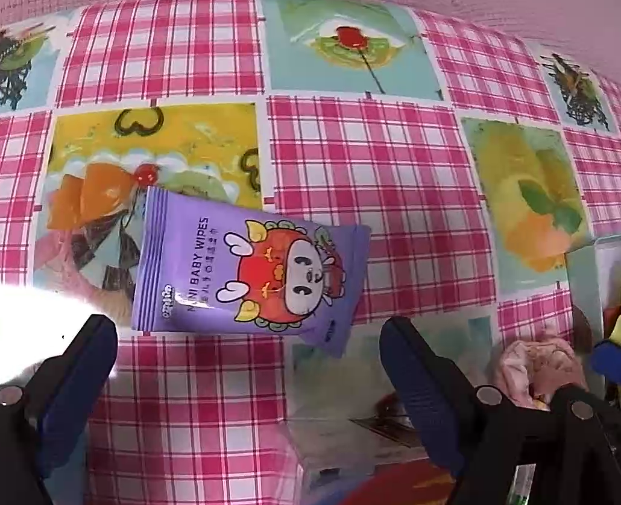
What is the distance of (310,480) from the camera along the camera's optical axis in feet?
0.32

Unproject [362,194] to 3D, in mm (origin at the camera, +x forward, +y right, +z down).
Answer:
(189, 27, -29)

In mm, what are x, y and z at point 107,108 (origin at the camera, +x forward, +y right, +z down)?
(169, -109, -78)

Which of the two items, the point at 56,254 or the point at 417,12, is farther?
the point at 417,12

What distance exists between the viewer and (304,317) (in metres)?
0.15

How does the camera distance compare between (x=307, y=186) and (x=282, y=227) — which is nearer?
(x=282, y=227)

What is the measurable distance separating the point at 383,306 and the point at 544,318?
119 millimetres

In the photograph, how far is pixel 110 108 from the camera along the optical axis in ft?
0.56

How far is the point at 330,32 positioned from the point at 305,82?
5.0 centimetres

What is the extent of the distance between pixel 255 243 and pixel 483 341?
13.6 centimetres

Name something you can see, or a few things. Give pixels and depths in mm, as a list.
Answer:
- purple wipes pack (248, 276): 150 mm

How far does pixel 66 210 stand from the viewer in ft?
0.50

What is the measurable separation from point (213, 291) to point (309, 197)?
68 millimetres

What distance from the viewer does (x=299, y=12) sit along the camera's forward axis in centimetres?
21.1

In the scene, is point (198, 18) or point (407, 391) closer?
point (407, 391)

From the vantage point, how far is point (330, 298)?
15.6 centimetres

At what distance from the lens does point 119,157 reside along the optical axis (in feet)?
0.54

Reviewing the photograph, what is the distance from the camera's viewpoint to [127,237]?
0.16 m
